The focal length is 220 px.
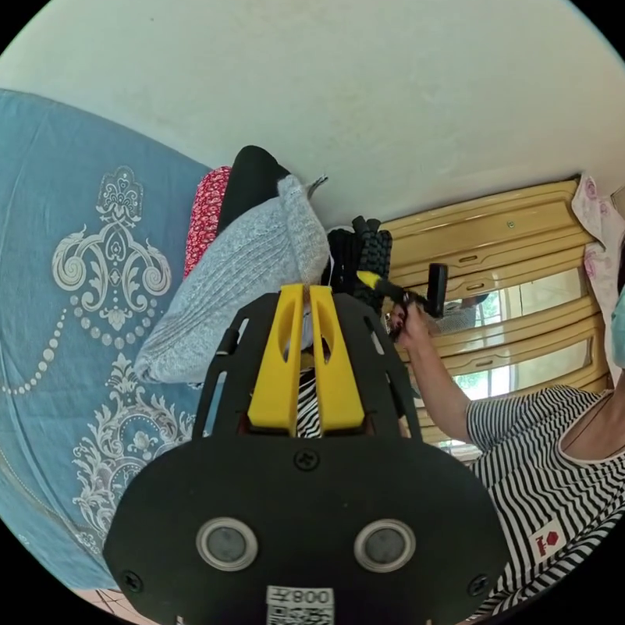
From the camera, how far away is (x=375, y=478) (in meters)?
0.04

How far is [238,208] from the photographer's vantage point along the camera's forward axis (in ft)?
1.62

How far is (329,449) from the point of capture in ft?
0.17

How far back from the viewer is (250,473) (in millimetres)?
46

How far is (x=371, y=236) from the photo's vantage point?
0.65 m

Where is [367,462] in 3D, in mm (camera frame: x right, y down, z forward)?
(14, 39, 49)

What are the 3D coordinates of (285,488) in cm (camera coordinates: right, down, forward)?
(-0.6, 4.3, 4.4)

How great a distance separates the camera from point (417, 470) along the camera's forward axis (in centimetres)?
4.6

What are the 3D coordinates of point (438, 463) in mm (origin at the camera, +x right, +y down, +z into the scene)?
(34, 42, 47)

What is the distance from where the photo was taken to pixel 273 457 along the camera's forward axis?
0.05 meters

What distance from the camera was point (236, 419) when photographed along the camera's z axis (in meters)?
0.06

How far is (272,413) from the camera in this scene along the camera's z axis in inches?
2.61
